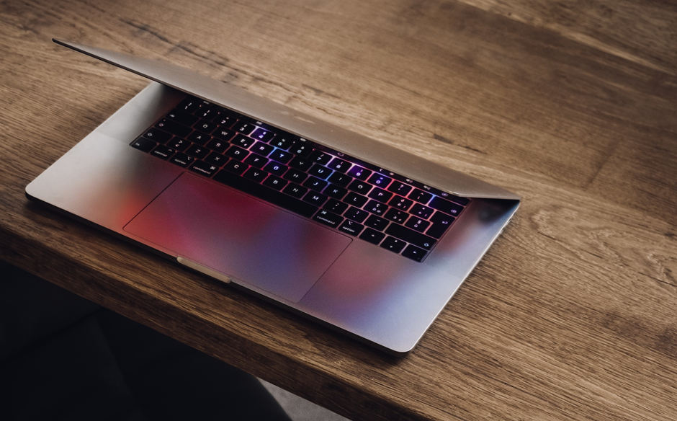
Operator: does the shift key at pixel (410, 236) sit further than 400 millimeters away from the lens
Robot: Yes
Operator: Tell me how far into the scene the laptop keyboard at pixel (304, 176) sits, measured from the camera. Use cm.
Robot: 82.9 centimeters
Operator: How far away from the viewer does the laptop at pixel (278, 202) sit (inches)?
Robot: 31.9 inches
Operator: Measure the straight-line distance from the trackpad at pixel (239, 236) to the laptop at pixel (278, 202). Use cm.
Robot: 5.0 centimeters
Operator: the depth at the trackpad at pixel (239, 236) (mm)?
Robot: 780 millimeters
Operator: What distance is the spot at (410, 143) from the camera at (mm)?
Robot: 882 millimeters
